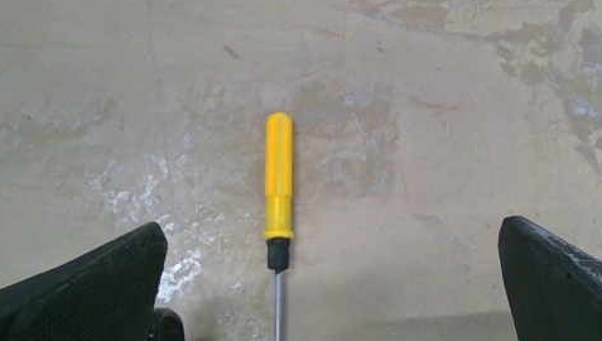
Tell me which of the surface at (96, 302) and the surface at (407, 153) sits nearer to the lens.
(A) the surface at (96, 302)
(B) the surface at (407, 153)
(A)

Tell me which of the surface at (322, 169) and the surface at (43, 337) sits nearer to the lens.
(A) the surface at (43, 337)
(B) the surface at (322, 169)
(A)

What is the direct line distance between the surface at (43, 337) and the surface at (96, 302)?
0.7 inches

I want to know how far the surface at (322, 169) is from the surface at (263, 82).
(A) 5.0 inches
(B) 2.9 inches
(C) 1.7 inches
(B)

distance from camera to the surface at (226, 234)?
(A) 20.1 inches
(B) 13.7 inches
(B)

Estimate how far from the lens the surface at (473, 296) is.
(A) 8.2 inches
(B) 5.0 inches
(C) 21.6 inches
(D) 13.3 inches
(D)

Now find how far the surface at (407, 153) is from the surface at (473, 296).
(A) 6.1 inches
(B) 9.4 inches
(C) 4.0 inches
(C)

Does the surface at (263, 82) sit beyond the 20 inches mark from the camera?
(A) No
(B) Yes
(A)

